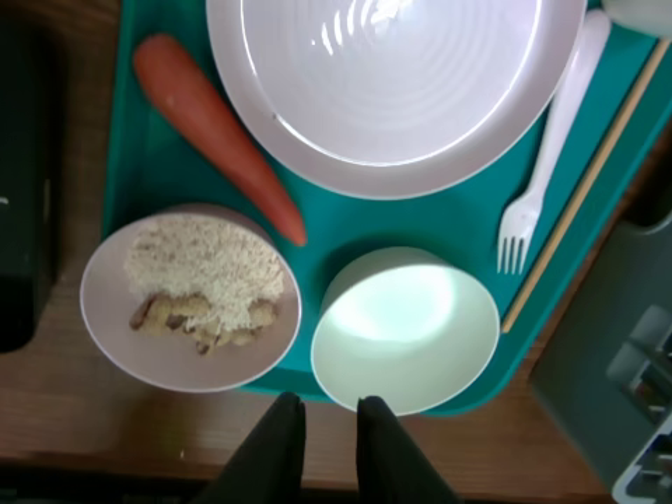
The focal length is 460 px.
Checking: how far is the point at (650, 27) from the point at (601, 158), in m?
Around 0.086 meters.
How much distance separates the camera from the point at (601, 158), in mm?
Around 287 millimeters.
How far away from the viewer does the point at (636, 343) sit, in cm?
Around 29.6 centimeters.
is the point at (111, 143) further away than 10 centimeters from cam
Yes.
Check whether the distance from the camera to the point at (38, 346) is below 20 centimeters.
No.
